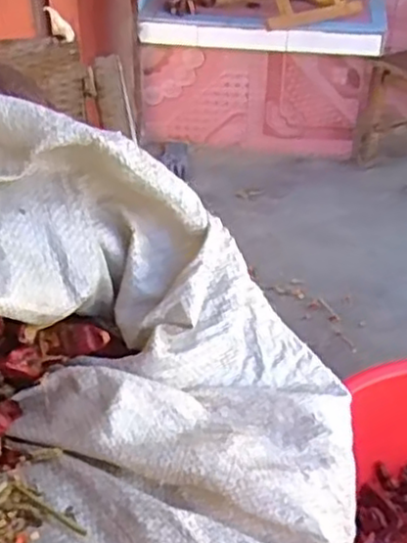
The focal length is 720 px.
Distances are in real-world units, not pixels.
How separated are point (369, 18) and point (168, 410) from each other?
129.5cm

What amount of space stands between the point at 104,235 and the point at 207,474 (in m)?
0.170

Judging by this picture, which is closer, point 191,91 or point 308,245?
point 308,245

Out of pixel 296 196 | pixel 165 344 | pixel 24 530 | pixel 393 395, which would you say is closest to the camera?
pixel 24 530

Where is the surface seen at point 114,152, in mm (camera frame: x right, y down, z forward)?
(-54, -73, 438)

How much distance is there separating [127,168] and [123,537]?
0.217 m

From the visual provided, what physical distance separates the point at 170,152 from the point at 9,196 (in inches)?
53.97

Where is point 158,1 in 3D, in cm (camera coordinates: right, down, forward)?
(-10.2, -61.9, 163.4)

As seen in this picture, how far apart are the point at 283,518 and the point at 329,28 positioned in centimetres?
130.4

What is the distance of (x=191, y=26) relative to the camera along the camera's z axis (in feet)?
5.232

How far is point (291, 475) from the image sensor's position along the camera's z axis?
1.441ft

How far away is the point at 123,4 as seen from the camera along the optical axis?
152.8 cm

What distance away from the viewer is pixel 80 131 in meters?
0.425

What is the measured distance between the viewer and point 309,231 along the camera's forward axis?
5.204 ft

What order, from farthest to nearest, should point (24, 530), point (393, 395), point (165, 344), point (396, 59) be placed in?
point (396, 59) > point (393, 395) > point (165, 344) > point (24, 530)

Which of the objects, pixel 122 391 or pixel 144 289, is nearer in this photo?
pixel 122 391

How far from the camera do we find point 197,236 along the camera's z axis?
0.490m

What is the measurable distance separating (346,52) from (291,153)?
0.298 m

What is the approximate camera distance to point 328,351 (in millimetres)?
1307

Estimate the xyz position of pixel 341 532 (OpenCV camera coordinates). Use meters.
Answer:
(0.085, 0.161, 0.450)

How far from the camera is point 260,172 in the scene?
5.669 feet

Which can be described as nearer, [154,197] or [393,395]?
[154,197]

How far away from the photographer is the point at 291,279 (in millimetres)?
1459
